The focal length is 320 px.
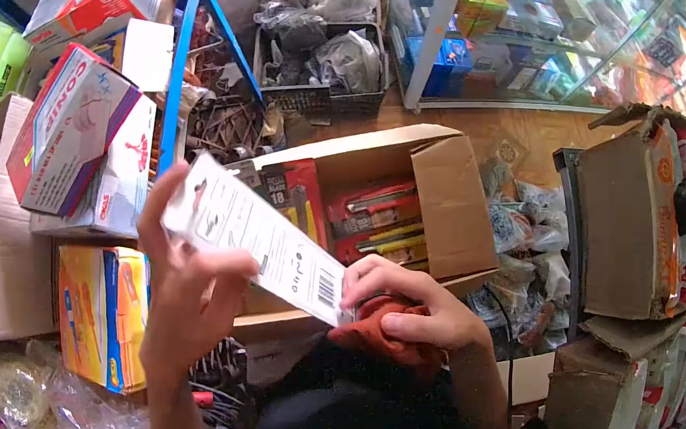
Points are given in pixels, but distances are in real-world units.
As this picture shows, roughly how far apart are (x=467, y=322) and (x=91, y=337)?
0.424 m

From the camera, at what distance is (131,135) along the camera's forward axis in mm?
316

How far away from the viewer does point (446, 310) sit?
0.864ft

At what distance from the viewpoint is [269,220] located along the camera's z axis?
0.239 metres

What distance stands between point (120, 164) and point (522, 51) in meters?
1.152

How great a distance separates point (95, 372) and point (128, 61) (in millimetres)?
432

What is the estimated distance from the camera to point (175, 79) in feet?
1.280

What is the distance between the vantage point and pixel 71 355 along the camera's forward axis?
27.4 cm

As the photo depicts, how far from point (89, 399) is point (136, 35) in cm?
53.4

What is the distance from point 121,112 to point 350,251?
364 millimetres

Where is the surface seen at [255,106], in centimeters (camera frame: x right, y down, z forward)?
(-27.4, -35.2, 96.1)

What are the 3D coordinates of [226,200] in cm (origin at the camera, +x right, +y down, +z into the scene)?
(-7.9, -0.9, 20.7)

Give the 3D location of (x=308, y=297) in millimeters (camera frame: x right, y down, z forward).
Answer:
(-26, 64, 240)

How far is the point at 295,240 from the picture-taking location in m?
0.257

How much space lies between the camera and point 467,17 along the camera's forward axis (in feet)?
2.033

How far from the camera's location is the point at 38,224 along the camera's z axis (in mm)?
260

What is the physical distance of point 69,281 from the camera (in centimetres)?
29.2
